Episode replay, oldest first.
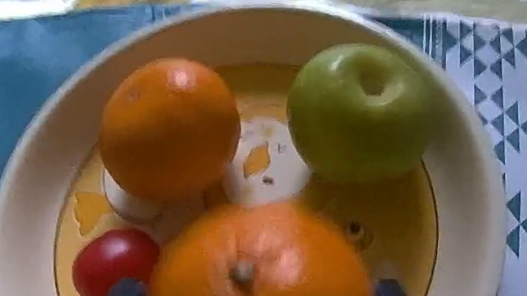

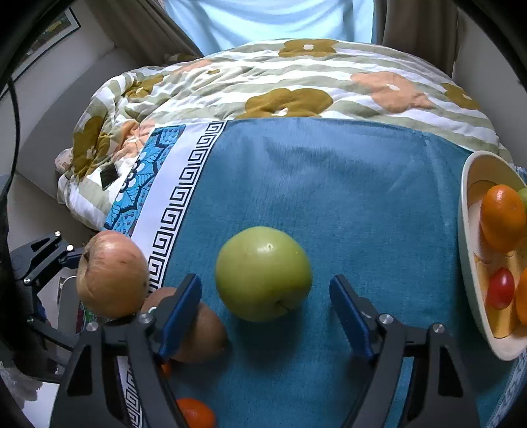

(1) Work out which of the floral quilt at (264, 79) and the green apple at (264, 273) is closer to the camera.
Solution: the green apple
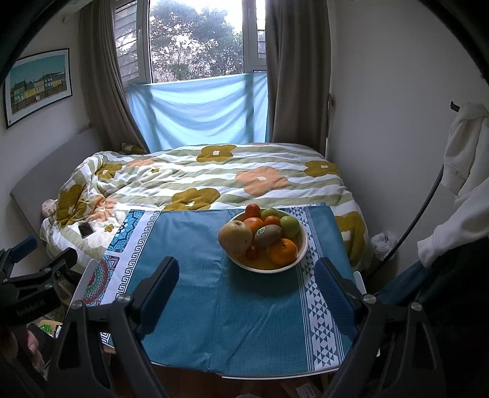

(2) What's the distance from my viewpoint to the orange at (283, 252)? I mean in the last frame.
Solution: 37.2 centimetres
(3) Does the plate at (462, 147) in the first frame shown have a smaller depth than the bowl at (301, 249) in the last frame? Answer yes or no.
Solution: yes
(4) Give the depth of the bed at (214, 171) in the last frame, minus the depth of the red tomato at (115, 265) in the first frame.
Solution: 96.3 centimetres
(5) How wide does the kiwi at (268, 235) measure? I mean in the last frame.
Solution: 5.7 centimetres
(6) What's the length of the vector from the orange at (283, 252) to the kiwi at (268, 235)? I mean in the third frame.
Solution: 4.8 centimetres
